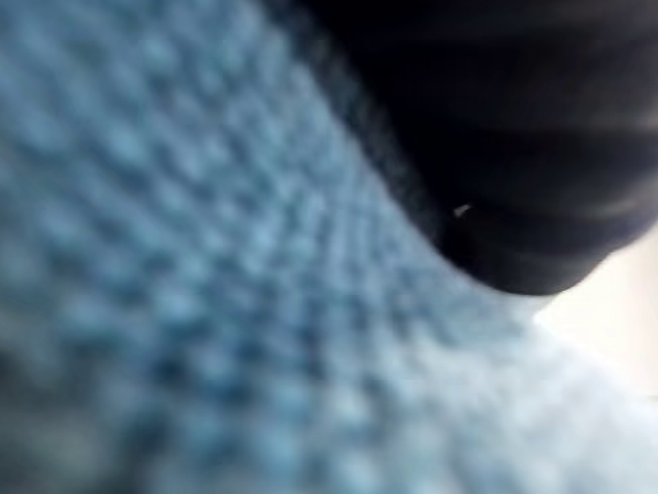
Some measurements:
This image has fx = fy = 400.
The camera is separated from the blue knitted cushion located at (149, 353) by 3.5 cm.
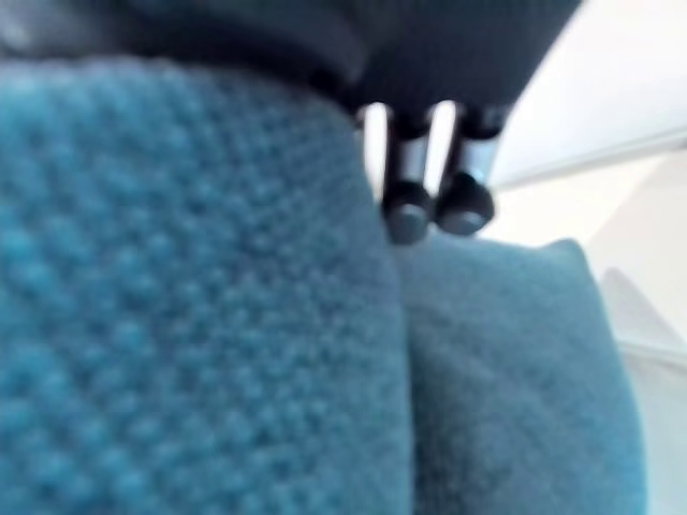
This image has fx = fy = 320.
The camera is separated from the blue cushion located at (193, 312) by 4.0 cm.
